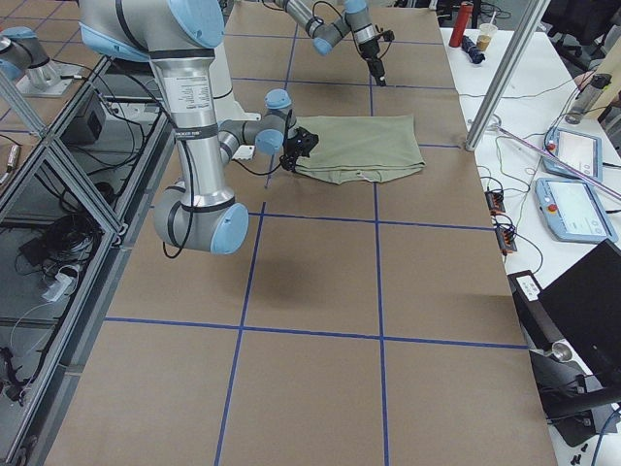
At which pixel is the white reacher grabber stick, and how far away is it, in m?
(494, 126), 1.675 m
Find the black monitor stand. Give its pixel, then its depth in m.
(575, 404), 0.897 m
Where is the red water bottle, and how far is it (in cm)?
(464, 16), 194.3 cm
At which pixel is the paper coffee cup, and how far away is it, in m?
(486, 30), 2.006 m
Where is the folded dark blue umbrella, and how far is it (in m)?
(475, 55), 1.967 m
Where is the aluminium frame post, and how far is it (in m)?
(534, 16), 1.016 m
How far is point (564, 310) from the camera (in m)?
0.94
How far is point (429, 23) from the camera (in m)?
2.05
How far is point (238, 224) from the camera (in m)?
0.79
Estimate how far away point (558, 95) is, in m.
1.82
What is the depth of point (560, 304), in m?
0.95
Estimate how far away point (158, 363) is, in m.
0.96
